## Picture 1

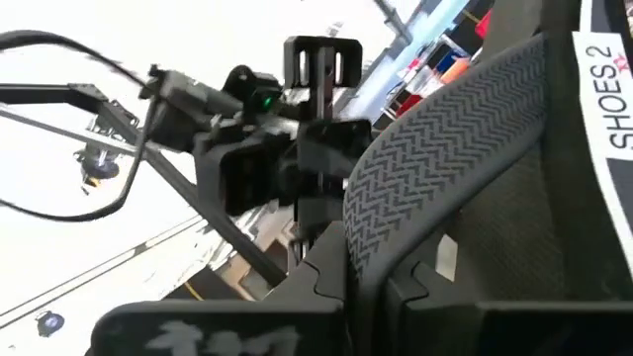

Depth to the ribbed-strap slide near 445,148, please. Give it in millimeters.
roughly 82mm
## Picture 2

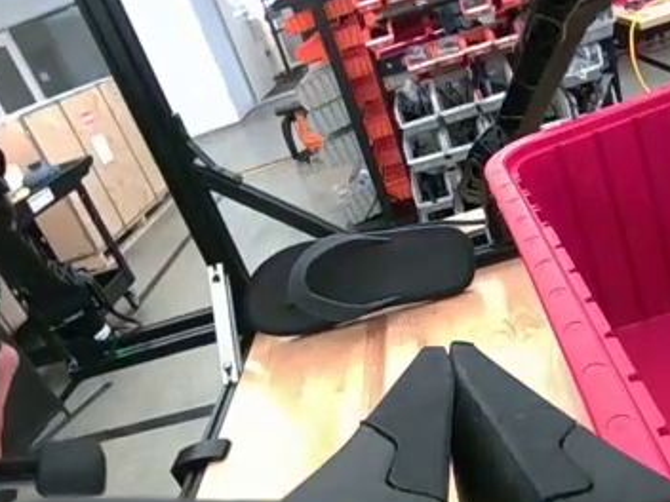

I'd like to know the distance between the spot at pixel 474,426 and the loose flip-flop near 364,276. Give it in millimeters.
roughly 661mm
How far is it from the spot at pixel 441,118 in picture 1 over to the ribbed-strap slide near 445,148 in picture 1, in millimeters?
roughly 9mm
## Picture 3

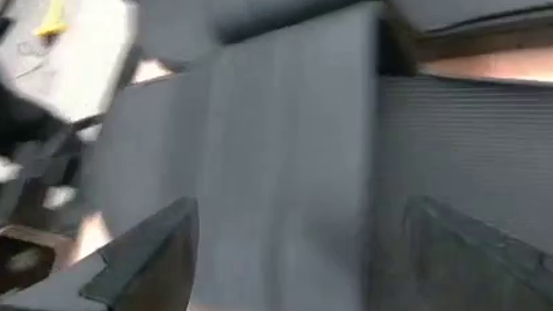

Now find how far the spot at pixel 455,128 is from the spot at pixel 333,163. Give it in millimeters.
roughly 53mm
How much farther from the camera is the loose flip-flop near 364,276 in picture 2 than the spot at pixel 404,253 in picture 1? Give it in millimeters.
669mm
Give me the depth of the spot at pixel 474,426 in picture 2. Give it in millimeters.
roughly 80mm
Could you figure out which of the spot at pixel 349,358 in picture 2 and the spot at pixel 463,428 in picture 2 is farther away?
the spot at pixel 349,358 in picture 2
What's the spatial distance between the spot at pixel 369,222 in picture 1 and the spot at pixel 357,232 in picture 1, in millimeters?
roughly 4mm
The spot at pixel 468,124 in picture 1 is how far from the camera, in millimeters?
roughly 84mm
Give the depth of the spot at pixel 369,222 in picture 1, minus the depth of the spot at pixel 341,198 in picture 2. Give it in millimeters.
-3276mm
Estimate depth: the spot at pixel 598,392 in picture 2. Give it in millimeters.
roughly 224mm
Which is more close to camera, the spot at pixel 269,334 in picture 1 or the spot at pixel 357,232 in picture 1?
the spot at pixel 269,334 in picture 1
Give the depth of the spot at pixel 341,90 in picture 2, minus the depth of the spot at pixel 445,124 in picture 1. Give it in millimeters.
2630mm
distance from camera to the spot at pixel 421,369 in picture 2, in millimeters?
roughly 91mm
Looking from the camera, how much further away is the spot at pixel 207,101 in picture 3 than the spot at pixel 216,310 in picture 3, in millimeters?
roughly 24mm
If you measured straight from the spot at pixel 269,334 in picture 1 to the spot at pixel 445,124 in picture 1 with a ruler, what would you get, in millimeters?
roughly 70mm
